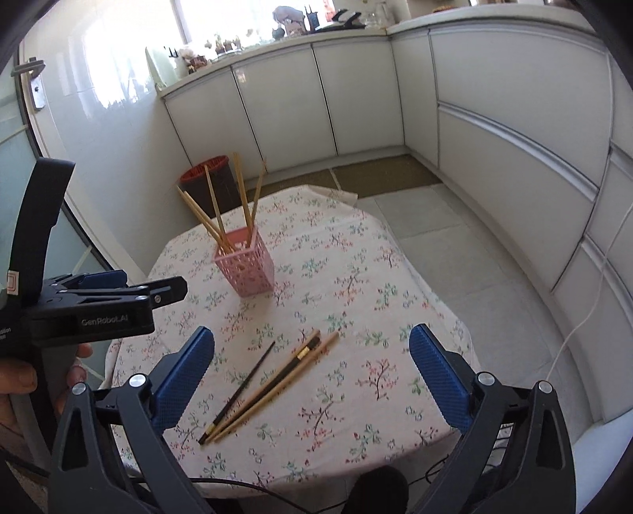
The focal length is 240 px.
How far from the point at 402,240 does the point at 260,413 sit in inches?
28.36

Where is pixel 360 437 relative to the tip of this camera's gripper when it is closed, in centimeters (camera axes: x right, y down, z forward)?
(5.5, 17.0, 9.7)

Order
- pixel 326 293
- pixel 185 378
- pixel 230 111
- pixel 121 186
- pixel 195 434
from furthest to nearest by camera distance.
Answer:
pixel 230 111, pixel 121 186, pixel 326 293, pixel 195 434, pixel 185 378

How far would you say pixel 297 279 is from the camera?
434mm

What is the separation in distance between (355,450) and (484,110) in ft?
2.85

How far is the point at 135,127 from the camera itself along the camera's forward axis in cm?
69.7

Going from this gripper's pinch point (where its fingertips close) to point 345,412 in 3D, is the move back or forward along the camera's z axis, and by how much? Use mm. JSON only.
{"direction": "forward", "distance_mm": 124}

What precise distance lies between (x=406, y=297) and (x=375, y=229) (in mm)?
179

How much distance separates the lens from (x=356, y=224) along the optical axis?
504mm

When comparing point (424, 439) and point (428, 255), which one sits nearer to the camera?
point (424, 439)

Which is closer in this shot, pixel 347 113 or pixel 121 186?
pixel 121 186

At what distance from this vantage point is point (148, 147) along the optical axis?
79.8 cm

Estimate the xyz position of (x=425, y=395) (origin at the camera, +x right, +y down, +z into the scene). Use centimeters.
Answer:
(13.8, 16.5, 24.1)

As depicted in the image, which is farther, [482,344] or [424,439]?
[482,344]

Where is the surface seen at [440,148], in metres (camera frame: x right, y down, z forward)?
(0.553, -0.487, 0.869)

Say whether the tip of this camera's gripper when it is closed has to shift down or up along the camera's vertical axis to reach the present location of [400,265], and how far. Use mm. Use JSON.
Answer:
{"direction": "up", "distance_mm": 29}

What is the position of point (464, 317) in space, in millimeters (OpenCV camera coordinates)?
(410, 152, 554)

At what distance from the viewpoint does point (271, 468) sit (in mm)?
214

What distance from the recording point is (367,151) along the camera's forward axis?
1266 millimetres

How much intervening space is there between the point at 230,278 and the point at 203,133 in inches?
42.42

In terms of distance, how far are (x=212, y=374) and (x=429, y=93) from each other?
1.17 m

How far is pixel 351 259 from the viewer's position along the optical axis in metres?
0.44

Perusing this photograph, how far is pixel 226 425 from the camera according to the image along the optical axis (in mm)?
264

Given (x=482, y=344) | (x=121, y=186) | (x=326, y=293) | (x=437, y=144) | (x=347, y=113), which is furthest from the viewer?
(x=347, y=113)

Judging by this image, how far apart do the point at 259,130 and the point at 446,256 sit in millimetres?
1058

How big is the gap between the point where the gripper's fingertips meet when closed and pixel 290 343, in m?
0.23

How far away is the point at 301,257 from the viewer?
47.2 cm
